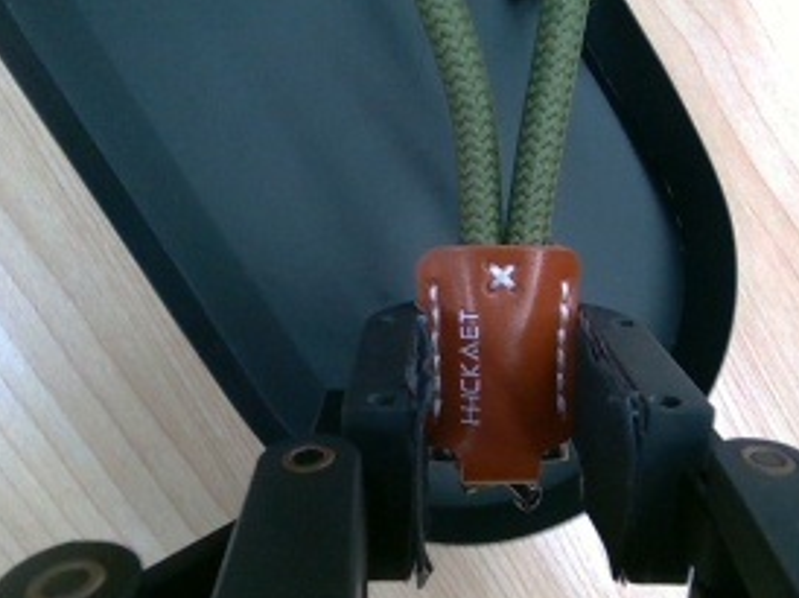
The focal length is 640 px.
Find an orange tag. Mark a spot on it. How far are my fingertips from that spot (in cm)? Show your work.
Where the fingertips would meet: at (495, 357), depth: about 11.2 cm
Orange tag: at (494, 290), depth: about 9.5 cm
Forward = object depth - fingertip depth = 9.5 - 11.2 = -1.7 cm
Right of the fingertips: about -0.1 cm
Down from the fingertips: about -1.1 cm
Distance = sqrt(forward^2 + right^2 + down^2) = sqrt((-1.7)^2 + (-0.1)^2 + (-1.1)^2) = 2.0 cm
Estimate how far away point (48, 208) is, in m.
0.192
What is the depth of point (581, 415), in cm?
9.5
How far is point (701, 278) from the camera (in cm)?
20.4
